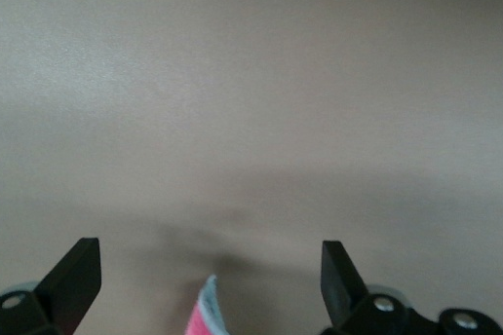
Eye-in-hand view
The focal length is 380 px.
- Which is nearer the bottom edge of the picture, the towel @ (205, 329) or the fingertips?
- The towel @ (205, 329)
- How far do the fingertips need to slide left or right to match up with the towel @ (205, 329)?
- 6 millimetres to the left
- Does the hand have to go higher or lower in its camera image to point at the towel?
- Down
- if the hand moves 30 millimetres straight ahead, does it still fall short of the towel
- No
